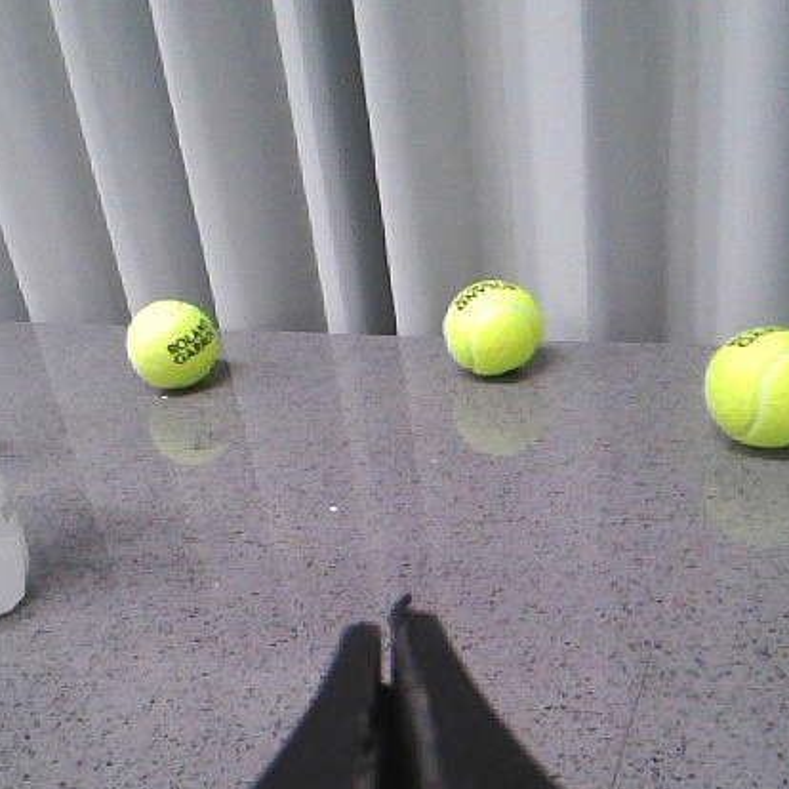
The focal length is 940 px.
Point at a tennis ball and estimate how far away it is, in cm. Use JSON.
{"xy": [772, 385], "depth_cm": 49.0}
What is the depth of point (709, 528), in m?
0.47
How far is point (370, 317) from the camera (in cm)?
81.4
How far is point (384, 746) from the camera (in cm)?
8.9
